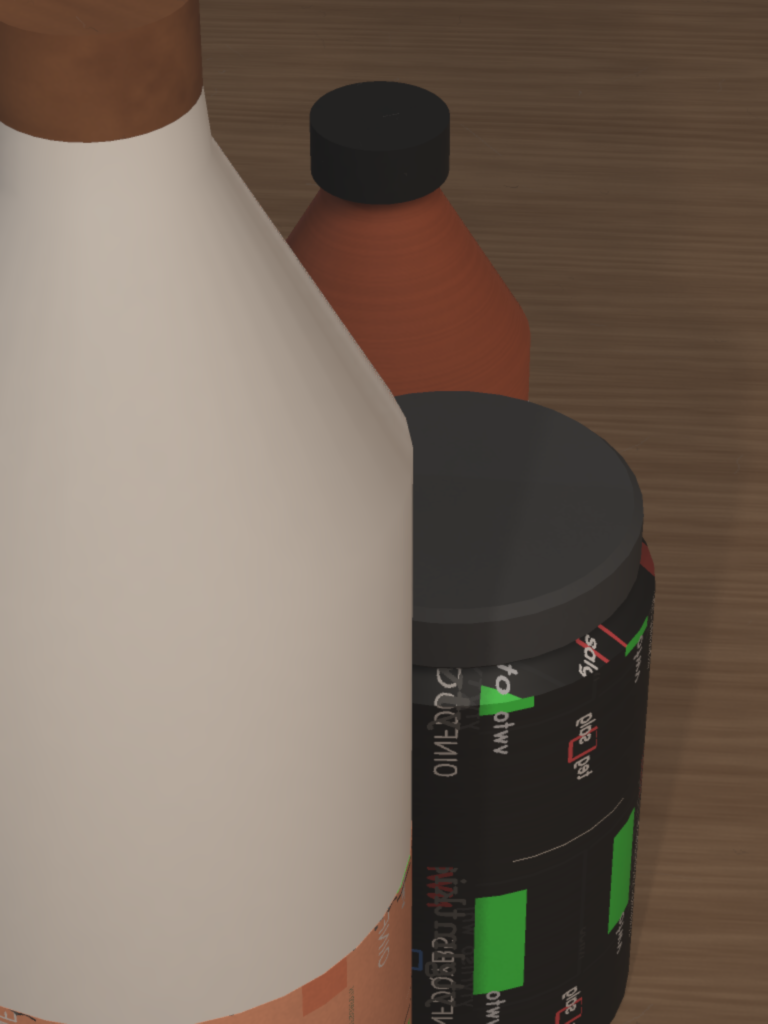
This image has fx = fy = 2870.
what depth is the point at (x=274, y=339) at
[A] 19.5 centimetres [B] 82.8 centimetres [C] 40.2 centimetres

C

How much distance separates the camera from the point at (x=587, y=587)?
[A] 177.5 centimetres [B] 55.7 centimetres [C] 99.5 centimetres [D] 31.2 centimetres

B

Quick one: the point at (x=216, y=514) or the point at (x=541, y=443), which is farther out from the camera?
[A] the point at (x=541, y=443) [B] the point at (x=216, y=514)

A

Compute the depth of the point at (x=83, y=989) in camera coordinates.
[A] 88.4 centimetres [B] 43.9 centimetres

B

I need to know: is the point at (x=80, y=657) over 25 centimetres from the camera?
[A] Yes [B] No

A

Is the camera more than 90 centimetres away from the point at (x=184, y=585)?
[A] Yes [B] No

B

